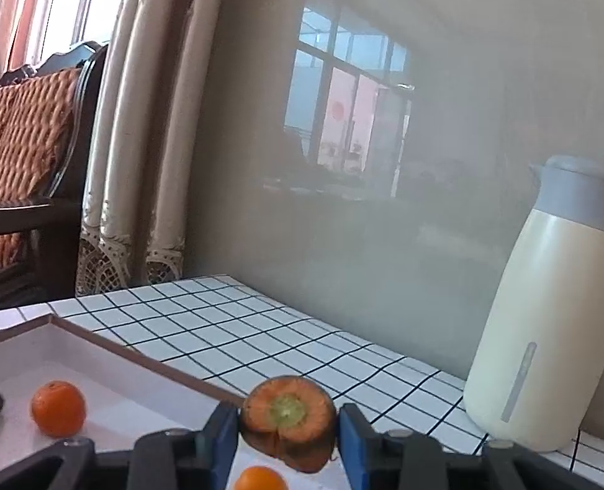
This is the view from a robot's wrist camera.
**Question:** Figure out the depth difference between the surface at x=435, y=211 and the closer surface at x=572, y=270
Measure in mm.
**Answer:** 201

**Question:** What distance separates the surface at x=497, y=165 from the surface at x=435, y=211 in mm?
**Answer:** 98

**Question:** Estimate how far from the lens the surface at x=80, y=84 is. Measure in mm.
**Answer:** 824

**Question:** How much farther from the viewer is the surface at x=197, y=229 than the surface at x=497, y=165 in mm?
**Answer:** 308

